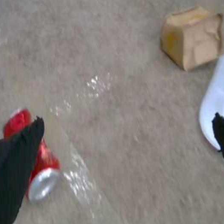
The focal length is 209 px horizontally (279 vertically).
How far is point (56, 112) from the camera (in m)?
0.425
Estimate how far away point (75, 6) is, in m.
0.583
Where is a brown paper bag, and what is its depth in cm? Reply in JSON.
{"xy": [193, 36], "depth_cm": 52.2}
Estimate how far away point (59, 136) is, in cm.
40.3
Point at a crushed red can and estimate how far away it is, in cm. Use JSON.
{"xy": [46, 159], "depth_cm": 32.7}
